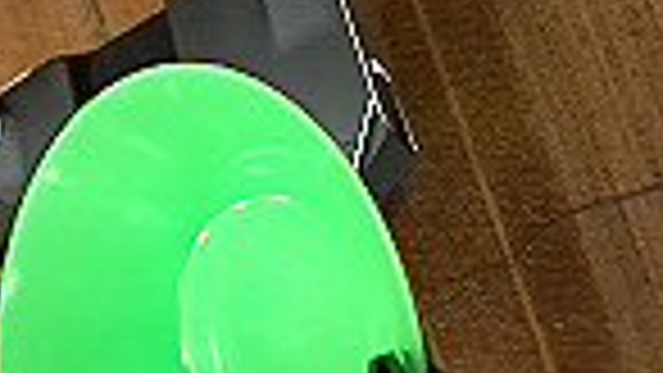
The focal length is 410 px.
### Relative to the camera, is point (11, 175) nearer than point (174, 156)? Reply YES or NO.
NO

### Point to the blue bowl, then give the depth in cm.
I can't spot any blue bowl.

